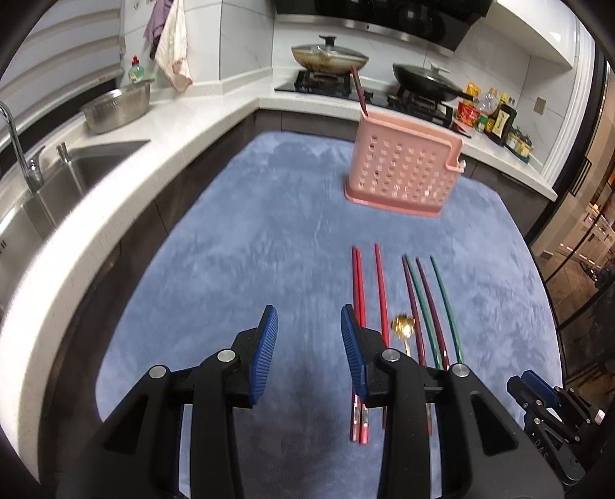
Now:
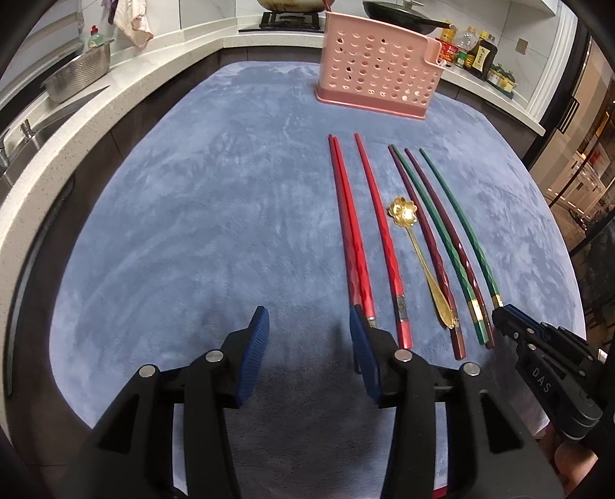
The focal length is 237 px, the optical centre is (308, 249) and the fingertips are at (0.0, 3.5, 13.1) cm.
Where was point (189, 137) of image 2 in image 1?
[231, 230]
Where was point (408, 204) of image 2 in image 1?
[408, 320]
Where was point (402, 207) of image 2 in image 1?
[403, 324]
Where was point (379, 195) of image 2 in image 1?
[386, 310]
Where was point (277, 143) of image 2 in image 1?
[309, 251]
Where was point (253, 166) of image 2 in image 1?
[288, 276]
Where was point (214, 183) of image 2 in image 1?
[256, 288]
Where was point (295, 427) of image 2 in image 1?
[305, 471]
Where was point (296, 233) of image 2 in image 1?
[319, 342]
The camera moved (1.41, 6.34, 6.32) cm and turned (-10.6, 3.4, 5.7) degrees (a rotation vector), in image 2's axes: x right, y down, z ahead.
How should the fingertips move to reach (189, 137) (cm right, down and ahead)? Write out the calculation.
Same point in image 1: (231, 230)
Lens distortion: too large to triangulate
Depth: about 23.9 cm
Right of the camera: about -14.4 cm
Down from the camera: about -13.6 cm
Offset = (right, down, depth) - fingertips = (-14.4, -13.6, 23.9) - (0.0, 3.5, 13.1) = (-14.4, -17.1, 10.8) cm
Between the fingers? no
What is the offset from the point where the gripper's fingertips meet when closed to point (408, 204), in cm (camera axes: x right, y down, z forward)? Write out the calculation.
Same point in image 1: (408, 320)
Lens distortion: too large to triangulate
Depth: about 19.4 cm
Right of the camera: about 8.9 cm
Down from the camera: about -3.9 cm
Offset = (right, down, depth) - fingertips = (8.9, -3.9, 19.4) - (0.0, 3.5, 13.1) = (8.9, -7.4, 6.3) cm
Between the fingers? no
